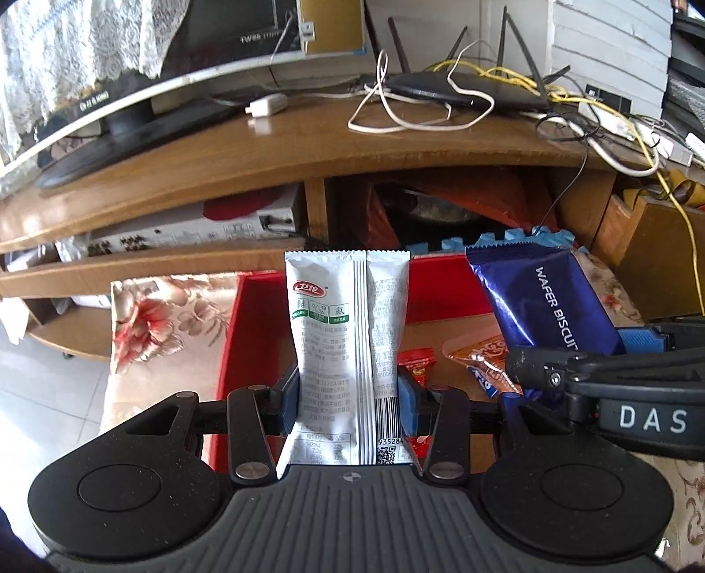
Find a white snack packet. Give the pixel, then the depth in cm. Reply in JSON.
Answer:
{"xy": [348, 335], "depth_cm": 14.2}

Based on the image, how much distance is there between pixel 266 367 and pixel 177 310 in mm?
146

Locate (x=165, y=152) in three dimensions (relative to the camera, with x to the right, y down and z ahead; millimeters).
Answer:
(-247, -192, 355)

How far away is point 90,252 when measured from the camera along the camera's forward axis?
35.2 centimetres

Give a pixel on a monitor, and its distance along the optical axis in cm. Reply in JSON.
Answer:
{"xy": [132, 88], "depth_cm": 35.8}

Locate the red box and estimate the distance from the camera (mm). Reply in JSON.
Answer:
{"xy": [233, 335], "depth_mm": 214}

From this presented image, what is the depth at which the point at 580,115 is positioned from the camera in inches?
13.08

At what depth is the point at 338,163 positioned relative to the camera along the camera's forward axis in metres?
0.268

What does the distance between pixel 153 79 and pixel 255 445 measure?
0.547 meters

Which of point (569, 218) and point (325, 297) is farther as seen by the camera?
point (569, 218)

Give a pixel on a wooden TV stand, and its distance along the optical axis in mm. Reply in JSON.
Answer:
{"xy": [309, 150], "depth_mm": 285}

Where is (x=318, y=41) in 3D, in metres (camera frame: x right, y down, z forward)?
(-0.046, -0.352, 0.350)

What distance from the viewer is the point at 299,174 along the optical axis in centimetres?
27.0

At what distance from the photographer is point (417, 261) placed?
0.256 m

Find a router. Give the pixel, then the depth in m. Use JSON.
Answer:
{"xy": [505, 92], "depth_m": 0.365}

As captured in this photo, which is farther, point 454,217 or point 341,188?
point 454,217

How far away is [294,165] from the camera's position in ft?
0.866

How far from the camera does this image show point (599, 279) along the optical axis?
30.9 cm

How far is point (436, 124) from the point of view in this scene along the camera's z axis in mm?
321

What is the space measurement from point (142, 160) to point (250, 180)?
0.758ft

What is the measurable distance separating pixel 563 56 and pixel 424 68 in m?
0.309

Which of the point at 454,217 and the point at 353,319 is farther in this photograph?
the point at 454,217
